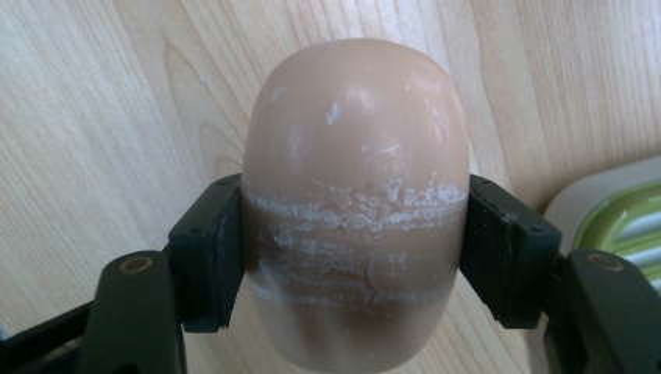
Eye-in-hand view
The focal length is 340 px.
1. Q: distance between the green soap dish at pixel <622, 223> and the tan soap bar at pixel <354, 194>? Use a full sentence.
From the green soap dish at pixel <622, 223> to the tan soap bar at pixel <354, 194> it is 108mm.
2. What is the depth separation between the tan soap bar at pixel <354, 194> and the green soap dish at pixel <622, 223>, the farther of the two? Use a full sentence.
Along the optical axis, the green soap dish at pixel <622, 223> is offset behind the tan soap bar at pixel <354, 194> by 45mm.
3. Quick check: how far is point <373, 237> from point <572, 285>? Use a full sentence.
The actual distance between point <373, 237> and point <572, 285> is close to 39mm.
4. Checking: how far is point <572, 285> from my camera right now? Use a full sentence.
The photo places point <572, 285> at a depth of 63mm.
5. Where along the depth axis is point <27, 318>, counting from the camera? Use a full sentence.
Point <27, 318> lies at roughly 152mm from the camera.
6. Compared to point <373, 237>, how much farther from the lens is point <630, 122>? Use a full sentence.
The depth offset of point <630, 122> relative to point <373, 237> is 69mm.
